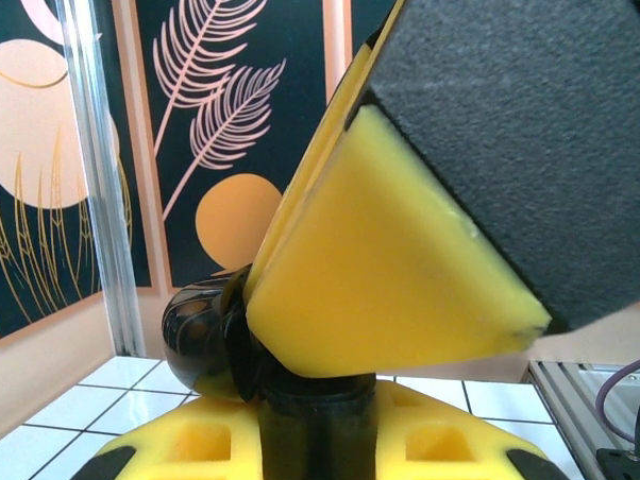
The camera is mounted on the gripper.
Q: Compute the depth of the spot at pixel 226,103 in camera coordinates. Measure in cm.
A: 69.0 centimetres
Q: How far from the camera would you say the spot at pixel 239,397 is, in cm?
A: 7.2 centimetres
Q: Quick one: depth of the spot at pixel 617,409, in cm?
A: 54.6 centimetres
